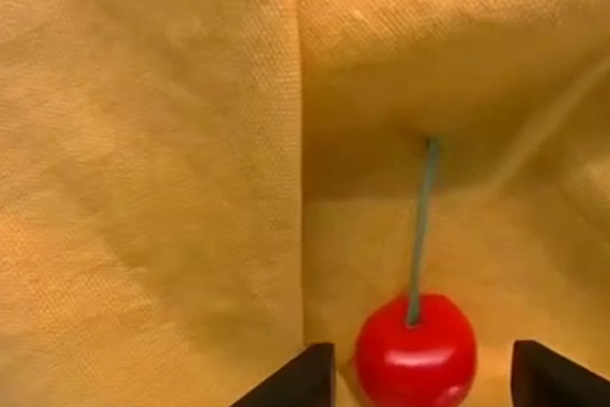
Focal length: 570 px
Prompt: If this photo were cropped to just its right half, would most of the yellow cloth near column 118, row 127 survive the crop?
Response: no

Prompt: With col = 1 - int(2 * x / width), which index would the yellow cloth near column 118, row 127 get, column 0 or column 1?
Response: column 1

